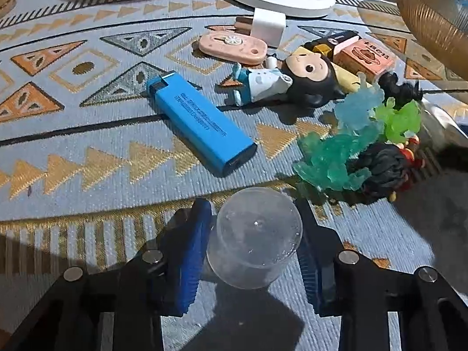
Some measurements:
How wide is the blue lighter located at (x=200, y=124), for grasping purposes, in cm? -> 2.7 cm
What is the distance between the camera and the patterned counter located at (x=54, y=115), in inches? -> 5.8 in
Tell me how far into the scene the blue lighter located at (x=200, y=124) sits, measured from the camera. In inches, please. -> 5.9 in
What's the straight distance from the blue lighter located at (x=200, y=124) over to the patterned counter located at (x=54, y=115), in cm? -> 10.5 cm
